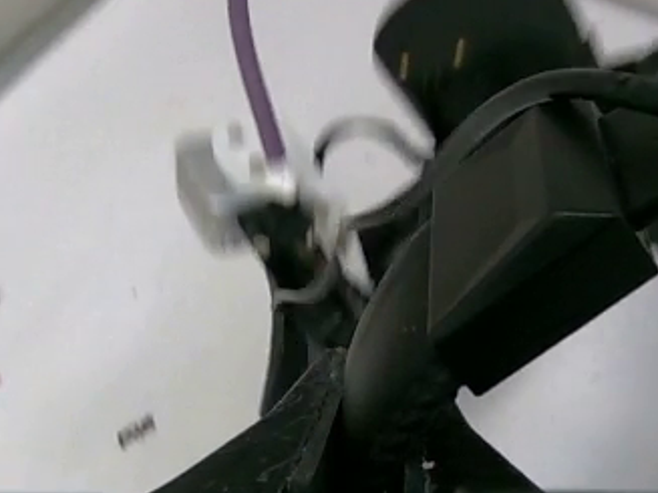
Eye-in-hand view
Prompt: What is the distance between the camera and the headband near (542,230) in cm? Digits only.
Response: 8.3

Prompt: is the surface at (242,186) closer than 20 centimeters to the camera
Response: No

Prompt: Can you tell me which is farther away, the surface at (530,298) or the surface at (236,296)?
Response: surface at (236,296)

